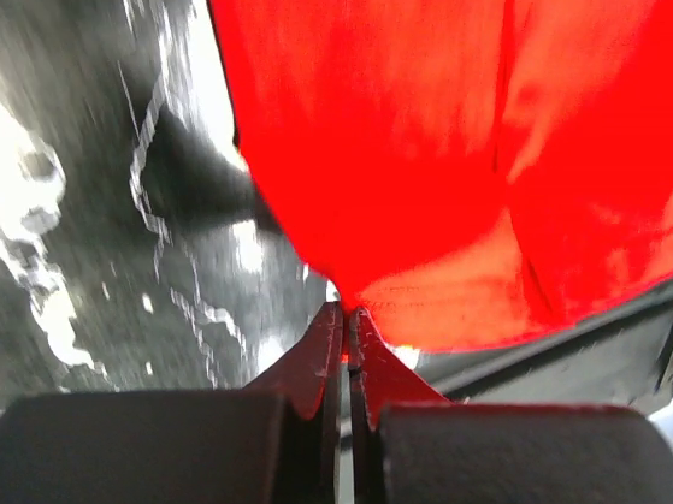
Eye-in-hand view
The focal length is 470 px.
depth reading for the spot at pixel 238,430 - 0.033 m
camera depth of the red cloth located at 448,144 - 0.202 m
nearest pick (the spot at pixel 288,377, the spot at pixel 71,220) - the spot at pixel 288,377
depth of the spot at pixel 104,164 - 0.152 m
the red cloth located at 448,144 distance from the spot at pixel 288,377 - 0.146 m
